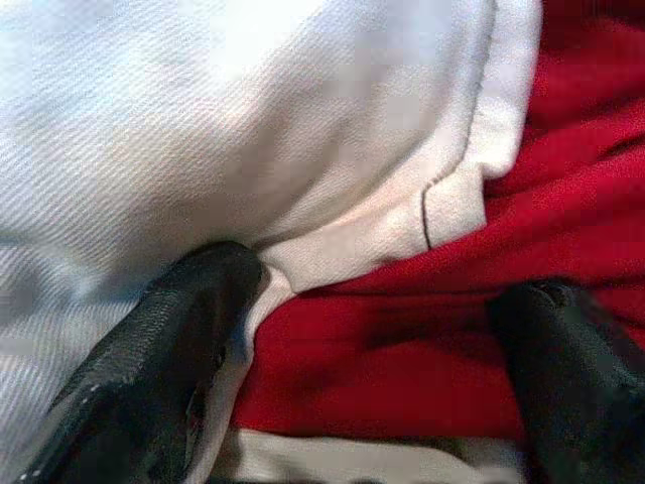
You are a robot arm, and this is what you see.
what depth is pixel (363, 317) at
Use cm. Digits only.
9.7
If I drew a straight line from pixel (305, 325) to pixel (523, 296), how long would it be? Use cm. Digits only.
4.8
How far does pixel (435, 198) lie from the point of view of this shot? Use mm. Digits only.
84
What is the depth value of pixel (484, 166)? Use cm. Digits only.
8.4
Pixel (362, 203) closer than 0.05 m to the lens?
No
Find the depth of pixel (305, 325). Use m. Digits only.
0.099
